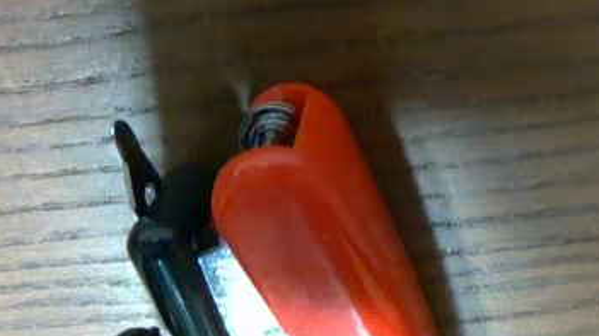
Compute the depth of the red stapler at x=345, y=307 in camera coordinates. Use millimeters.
70 millimeters
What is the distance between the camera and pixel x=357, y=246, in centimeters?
6.9 centimeters
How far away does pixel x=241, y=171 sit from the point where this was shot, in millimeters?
65 millimeters
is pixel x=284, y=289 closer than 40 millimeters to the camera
nope
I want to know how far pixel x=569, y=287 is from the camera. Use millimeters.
93 millimeters
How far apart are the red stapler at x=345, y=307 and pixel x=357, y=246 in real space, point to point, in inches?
0.3 inches
